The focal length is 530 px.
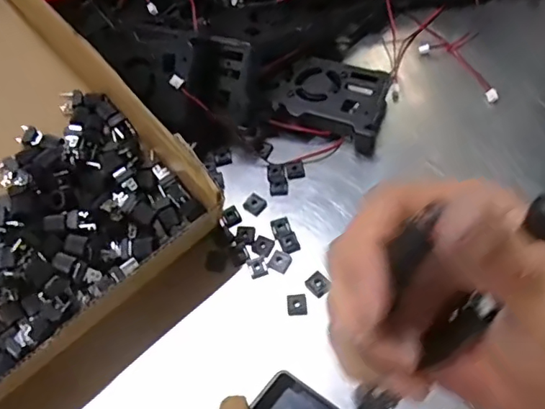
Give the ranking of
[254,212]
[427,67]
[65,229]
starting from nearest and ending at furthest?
[65,229] → [254,212] → [427,67]

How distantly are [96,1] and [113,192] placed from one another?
0.699 ft

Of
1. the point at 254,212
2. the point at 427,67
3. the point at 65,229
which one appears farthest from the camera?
the point at 427,67

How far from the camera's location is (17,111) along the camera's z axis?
627mm

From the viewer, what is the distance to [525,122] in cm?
40.0

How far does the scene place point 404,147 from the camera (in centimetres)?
40.6

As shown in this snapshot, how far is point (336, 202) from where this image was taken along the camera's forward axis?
1.268 ft

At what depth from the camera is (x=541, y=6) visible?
48.3 centimetres

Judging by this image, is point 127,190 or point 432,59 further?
point 432,59

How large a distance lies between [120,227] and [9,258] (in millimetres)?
71

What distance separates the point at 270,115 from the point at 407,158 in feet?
0.36

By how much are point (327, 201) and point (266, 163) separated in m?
0.06

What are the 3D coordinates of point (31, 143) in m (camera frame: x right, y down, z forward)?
(-0.176, -0.044, 0.381)

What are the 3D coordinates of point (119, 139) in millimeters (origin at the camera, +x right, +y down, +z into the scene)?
(-113, -48, 388)

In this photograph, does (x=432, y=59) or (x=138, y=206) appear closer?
(x=138, y=206)

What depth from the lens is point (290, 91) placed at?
418 millimetres

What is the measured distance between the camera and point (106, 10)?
467mm

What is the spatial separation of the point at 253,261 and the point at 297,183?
7.1cm

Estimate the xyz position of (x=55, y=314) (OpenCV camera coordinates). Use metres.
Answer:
(-0.135, 0.068, 0.324)

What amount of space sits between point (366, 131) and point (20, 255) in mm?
249

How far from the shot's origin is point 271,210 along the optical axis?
383mm

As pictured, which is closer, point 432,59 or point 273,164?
point 273,164

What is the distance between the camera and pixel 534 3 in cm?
48.4
